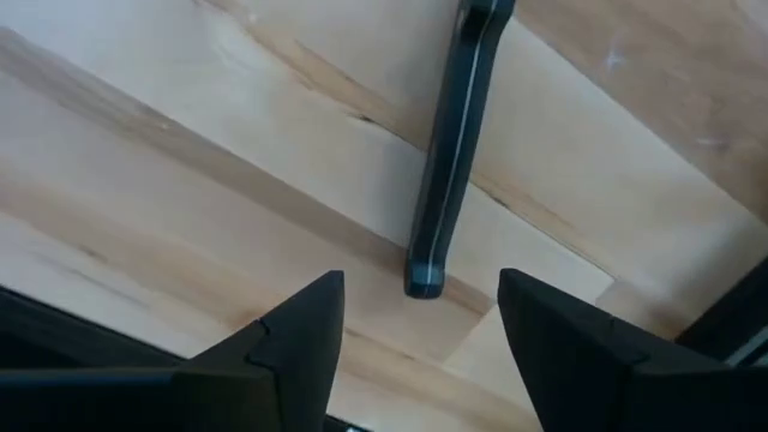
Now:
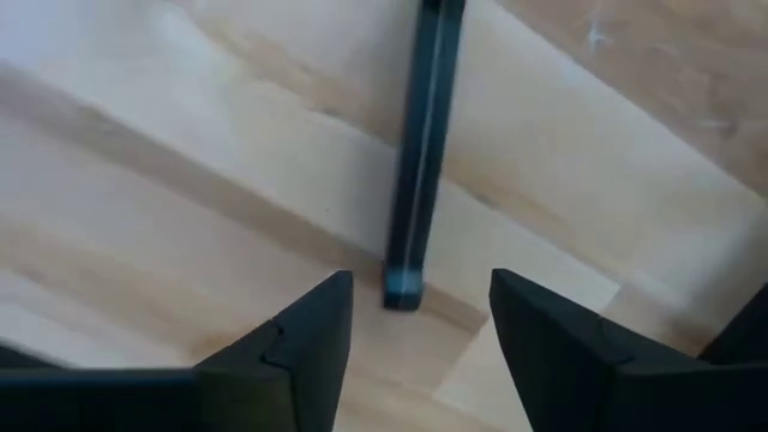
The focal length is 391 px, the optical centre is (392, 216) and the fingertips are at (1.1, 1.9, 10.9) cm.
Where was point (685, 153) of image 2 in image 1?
[682, 166]
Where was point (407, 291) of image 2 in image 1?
[433, 282]
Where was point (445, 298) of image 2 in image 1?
[462, 285]
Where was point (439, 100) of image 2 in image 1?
[474, 106]
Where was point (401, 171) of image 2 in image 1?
[432, 171]
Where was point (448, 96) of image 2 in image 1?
[482, 102]
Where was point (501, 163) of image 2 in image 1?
[517, 170]
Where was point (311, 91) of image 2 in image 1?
[352, 100]
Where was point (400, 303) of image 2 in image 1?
[425, 291]
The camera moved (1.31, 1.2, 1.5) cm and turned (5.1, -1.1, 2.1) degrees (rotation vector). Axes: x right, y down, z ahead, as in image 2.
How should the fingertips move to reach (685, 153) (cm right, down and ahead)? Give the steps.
Same point in image 1: (682, 166)
Lens distortion: small
With the camera's turn undone = (682, 166) rotated by (-5.1, 1.1, -2.1) degrees = (690, 190)
Disparity in y = 190 - 153 = 37 px
Pixels from centre = 190 - 216 = -26 px
Depth = (focal length * move down - pixels from centre * move ahead) / disparity = (391 * 1.2 - (-26) * 1.5) / 37 = (469.2 - (-39)) / 37 = 508.2 / 37 = 13.7 cm
Right of the camera: about 10.4 cm
Down from the camera: about -2.3 cm
From the fingertips = (right, down, depth) - fingertips = (10.4, -2.3, 13.7) - (1.1, 1.9, 10.9) = (9.3, -4.2, 2.8) cm
Between the fingers? no
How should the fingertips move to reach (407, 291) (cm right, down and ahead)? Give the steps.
Same point in image 1: (433, 282)
Lens distortion: small
With the camera's turn undone = (433, 282) rotated by (-5.1, 1.1, -2.1) degrees = (445, 317)
Disparity in x = 445 - 407 = 38 px
Pixels from centre = 445 - 392 = 53 px
Depth = (focal length * move right - pixels from centre * move ahead) / disparity = (391 * 1.31 - 53 * 1.5) / 38 = (512.21 - 79.5) / 38 = 432.71 / 38 = 11.4 cm
Right of the camera = (x - centre x) * depth / focal length = (407 - 392) * 11.4 / 391 = 0.4 cm
Down from the camera = (y - centre y) * depth / focal length = (291 - 216) * 11.4 / 391 = 2.2 cm
From the fingertips = (right, down, depth) - fingertips = (0.4, 2.2, 11.4) - (1.1, 1.9, 10.9) = (-0.7, 0.3, 0.5) cm
Between the fingers? yes
